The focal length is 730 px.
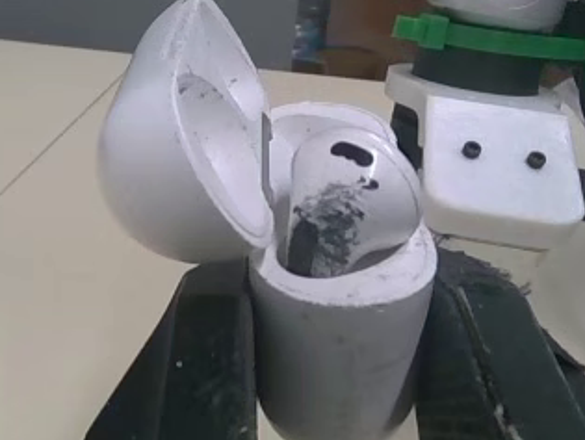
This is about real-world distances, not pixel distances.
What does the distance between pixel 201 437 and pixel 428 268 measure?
2.8 centimetres

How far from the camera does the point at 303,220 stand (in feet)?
0.249

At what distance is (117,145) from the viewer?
0.073 meters

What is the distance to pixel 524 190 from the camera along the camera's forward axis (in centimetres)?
22.0

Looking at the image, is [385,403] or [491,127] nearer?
[385,403]

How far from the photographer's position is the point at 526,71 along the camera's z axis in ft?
0.829

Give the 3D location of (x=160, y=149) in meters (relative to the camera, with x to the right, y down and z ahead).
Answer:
(-0.013, -0.007, 0.071)

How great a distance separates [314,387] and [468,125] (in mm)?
172

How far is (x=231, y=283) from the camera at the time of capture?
7.6 cm

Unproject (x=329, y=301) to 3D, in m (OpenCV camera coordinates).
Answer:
(0.003, 0.008, 0.072)

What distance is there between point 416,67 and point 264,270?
20.7 centimetres

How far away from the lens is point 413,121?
26.4cm

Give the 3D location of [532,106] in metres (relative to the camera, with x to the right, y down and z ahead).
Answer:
(0.079, -0.038, 0.244)

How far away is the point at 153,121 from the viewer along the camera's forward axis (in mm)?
71

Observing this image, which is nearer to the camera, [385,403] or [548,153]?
[385,403]

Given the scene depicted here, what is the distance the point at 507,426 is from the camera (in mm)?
63

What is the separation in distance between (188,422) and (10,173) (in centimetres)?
39.4

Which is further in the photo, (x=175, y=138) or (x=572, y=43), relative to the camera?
(x=572, y=43)

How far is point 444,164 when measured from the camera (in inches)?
8.80

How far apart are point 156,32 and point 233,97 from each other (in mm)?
12
